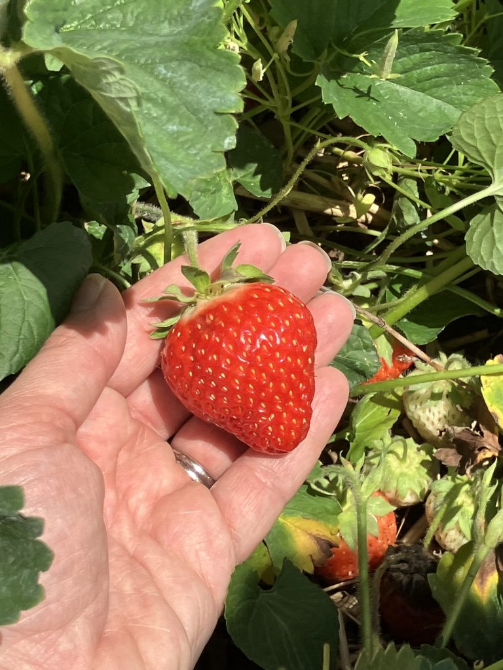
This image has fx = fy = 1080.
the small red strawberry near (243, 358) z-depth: 316 millimetres.
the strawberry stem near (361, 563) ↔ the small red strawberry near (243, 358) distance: 79 millimetres.
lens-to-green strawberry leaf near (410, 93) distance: 351 millimetres.
